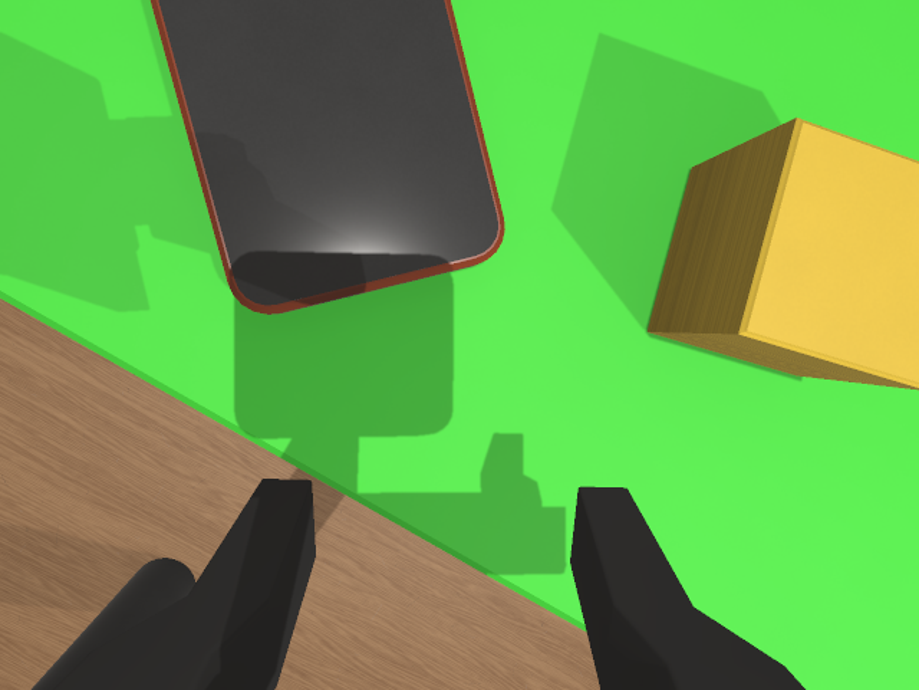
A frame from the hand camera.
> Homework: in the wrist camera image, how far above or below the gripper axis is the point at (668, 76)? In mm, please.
The up/down offset of the point at (668, 76) from the tool axis, in the gripper's frame, is 67 millimetres up.
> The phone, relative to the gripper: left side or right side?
To bring the tool in line with the phone, nudge it left.
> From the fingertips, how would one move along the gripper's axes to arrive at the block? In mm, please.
Relative to the jaws and in their own frame, the block is 72 millimetres to the right, 32 millimetres up and 44 millimetres forward.
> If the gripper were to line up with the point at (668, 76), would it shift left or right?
For alignment with the point at (668, 76), the direction of travel is right.
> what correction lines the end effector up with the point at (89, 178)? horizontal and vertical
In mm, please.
To face the point at (89, 178) head-on, the hand should translate 85 millimetres to the left and 44 millimetres up.
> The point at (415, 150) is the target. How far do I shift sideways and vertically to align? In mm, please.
Centering the claw on the point at (415, 150) means moving it 8 millimetres to the left and 51 millimetres up.
